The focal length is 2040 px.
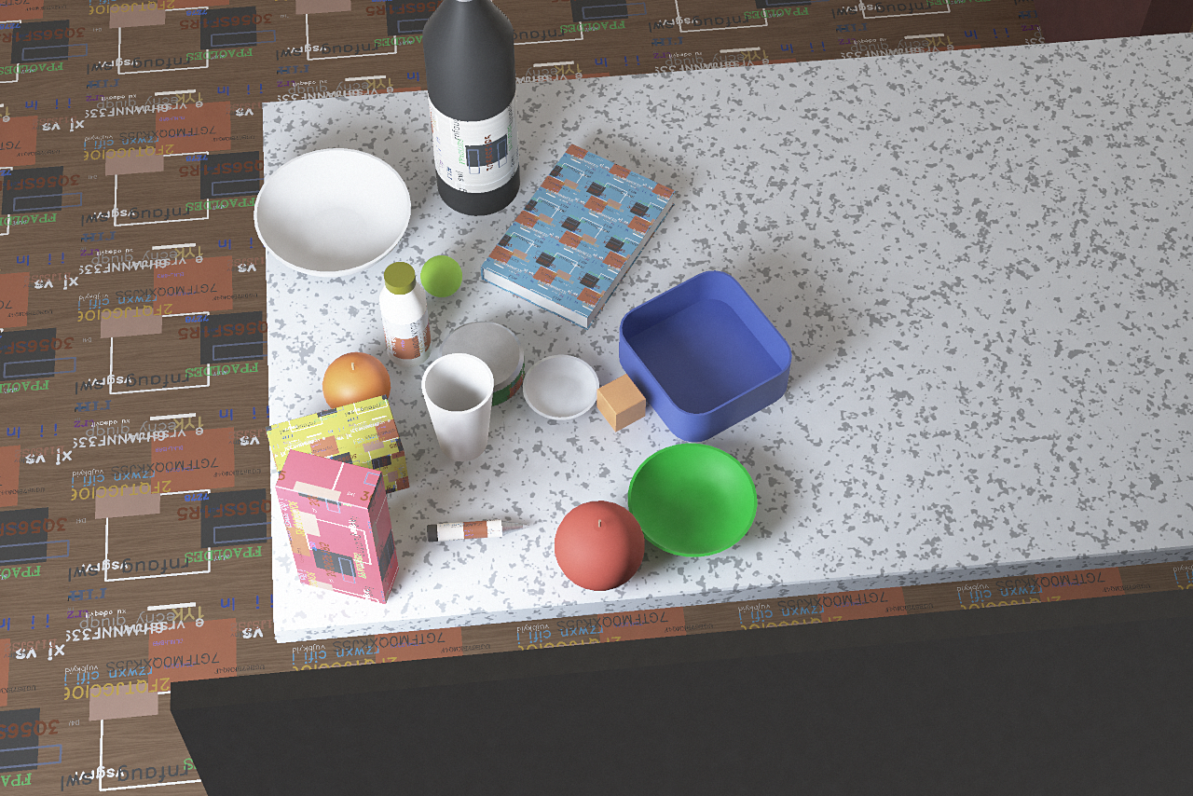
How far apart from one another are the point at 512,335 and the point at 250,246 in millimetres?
1161

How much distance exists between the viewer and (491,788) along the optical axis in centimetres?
150.4

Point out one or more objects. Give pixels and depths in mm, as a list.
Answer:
- cup [458,393]: 1967 mm
- bowl [560,387]: 2023 mm

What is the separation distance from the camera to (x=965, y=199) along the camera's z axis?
7.064 ft

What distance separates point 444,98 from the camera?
1.987 m

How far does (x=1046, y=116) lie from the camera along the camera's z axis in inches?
87.11

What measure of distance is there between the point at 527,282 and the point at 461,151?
0.148 meters

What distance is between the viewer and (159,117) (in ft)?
10.527

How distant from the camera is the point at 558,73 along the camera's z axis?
3261 mm

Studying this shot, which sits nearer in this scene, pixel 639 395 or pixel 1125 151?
pixel 639 395

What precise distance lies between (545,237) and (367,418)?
300mm

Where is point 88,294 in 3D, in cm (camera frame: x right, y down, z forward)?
(-75.7, -15.5, 303.2)

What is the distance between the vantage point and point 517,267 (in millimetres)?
2075

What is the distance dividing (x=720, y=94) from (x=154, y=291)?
114.8 cm

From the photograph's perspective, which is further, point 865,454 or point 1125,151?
point 1125,151

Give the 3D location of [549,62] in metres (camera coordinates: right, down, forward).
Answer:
(-0.076, -0.539, 3.272)

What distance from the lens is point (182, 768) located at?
104.08 inches
